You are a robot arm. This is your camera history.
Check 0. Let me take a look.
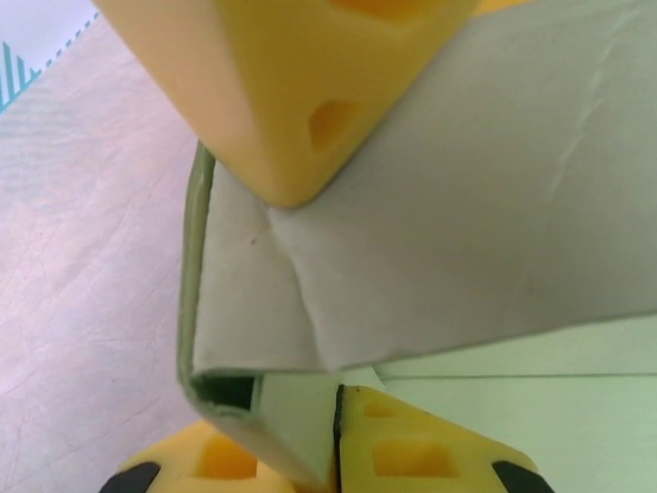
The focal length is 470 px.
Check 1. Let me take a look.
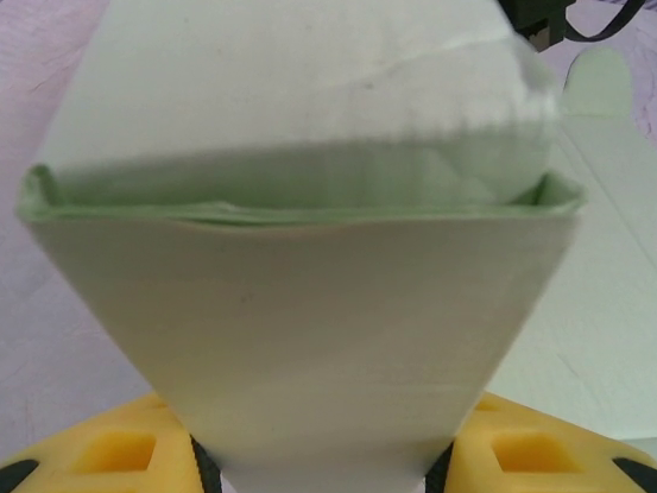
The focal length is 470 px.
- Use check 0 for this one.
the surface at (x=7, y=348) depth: 0.194 m
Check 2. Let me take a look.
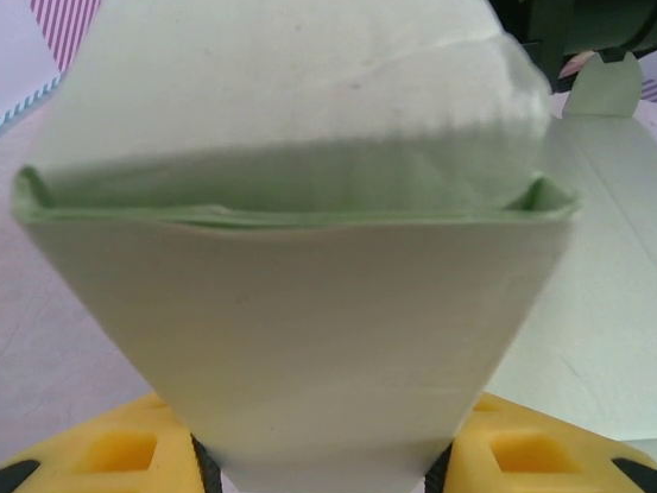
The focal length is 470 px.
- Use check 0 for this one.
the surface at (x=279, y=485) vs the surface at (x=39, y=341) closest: the surface at (x=279, y=485)
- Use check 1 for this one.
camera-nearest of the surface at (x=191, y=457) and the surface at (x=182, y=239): the surface at (x=182, y=239)
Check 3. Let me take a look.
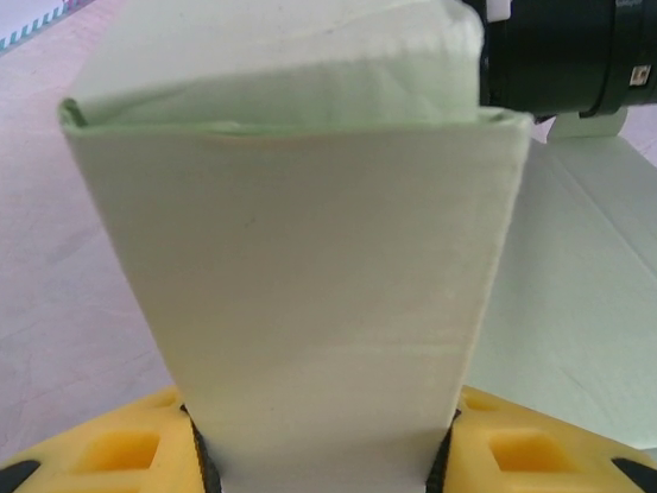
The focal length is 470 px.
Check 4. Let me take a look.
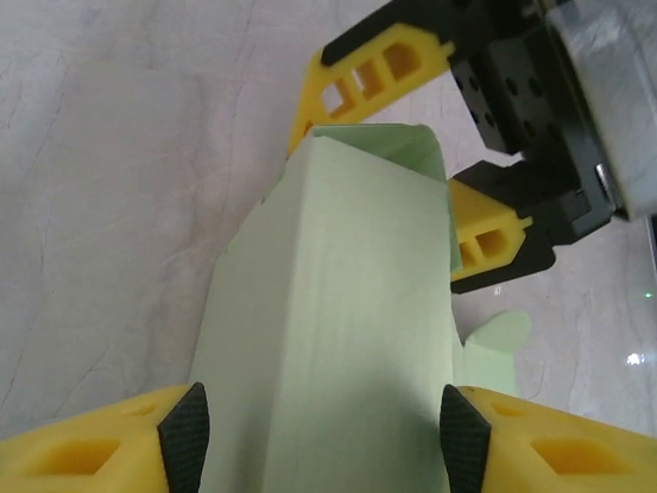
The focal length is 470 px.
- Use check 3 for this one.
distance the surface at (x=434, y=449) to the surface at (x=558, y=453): 0.019 m
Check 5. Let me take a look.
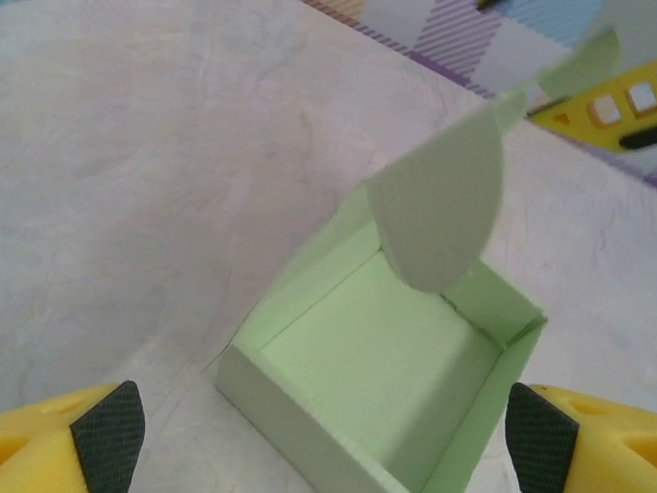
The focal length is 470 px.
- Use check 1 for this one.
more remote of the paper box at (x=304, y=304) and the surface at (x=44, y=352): the surface at (x=44, y=352)
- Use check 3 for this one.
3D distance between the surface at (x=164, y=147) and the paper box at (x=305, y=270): 0.020 m
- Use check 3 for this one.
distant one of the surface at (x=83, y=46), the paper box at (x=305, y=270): the surface at (x=83, y=46)
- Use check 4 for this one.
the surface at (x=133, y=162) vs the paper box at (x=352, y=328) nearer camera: the paper box at (x=352, y=328)
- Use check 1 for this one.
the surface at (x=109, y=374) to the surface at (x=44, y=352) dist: 0.035 m
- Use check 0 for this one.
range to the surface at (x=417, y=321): 0.045 m
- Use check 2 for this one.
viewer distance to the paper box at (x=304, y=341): 0.050 m
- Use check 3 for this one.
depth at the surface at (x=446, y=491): 0.073 m
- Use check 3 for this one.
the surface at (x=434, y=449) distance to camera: 0.076 m
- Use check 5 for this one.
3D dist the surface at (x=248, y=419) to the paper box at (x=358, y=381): 0.061 m
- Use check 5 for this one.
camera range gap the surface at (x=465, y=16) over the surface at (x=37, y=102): 0.288 m
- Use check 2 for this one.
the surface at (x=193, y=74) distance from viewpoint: 0.042 m
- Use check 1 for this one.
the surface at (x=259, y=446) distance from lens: 0.075 m
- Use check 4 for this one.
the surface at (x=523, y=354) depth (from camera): 0.280 m
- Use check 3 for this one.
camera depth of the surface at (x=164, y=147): 0.043 m
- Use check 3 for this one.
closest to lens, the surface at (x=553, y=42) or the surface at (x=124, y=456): the surface at (x=124, y=456)
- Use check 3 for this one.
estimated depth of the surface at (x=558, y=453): 0.065 m
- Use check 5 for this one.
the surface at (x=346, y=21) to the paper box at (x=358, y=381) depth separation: 0.411 m
